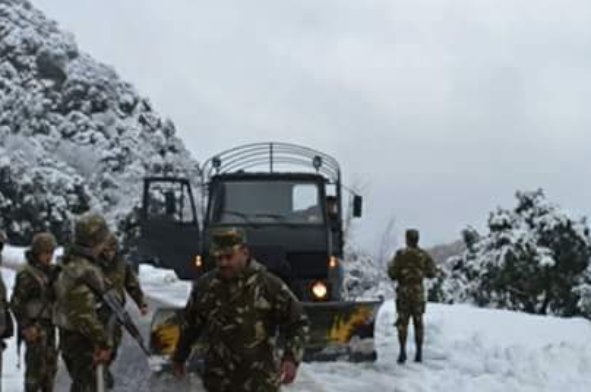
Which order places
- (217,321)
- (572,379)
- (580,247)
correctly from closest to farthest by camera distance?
(217,321)
(572,379)
(580,247)

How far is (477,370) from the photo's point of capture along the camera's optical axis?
974cm

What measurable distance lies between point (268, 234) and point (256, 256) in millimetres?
485

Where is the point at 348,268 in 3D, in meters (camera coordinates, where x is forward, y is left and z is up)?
(35.52, -2.56, -3.51)

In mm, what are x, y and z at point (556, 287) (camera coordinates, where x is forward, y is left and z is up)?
(22932, -8048, -2830)

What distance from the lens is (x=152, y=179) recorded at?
10154 millimetres

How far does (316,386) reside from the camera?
855 cm

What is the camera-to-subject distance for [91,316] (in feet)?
17.4

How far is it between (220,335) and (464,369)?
602 centimetres

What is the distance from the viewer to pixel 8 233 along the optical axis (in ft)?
128

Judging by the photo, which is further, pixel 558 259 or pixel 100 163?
pixel 100 163

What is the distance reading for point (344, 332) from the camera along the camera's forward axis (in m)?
9.86

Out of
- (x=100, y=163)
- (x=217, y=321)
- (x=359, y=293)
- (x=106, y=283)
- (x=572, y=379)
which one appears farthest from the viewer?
(x=100, y=163)

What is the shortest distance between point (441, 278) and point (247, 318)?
23425 mm

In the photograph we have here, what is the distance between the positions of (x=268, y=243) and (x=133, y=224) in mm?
5139

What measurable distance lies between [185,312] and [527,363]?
602cm

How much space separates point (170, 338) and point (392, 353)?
3608mm

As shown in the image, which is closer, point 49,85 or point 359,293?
point 359,293

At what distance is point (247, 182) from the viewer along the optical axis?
35.9ft

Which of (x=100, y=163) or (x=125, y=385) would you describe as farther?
(x=100, y=163)

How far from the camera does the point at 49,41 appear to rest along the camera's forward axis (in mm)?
67983

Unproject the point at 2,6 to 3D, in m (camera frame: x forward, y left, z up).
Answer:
(72.68, 29.43, 18.99)

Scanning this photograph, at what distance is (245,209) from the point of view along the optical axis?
35.3 feet
